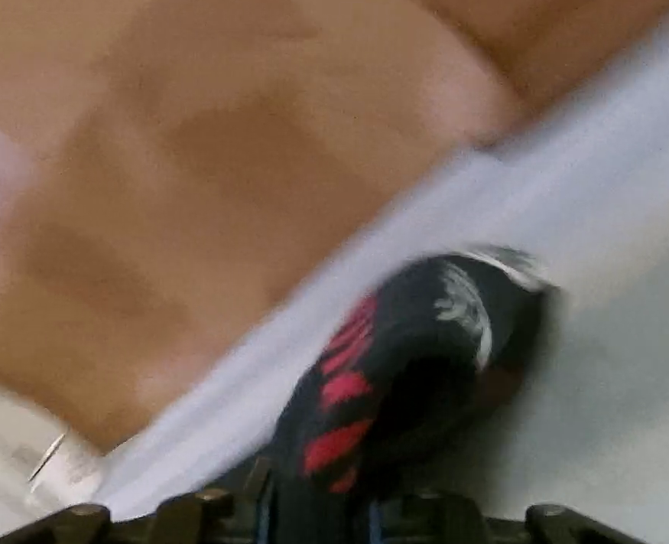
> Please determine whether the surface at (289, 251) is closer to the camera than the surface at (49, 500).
yes
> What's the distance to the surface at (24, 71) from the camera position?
22.0 inches
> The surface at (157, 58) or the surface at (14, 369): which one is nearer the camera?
the surface at (157, 58)
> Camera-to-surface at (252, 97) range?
22.9 inches
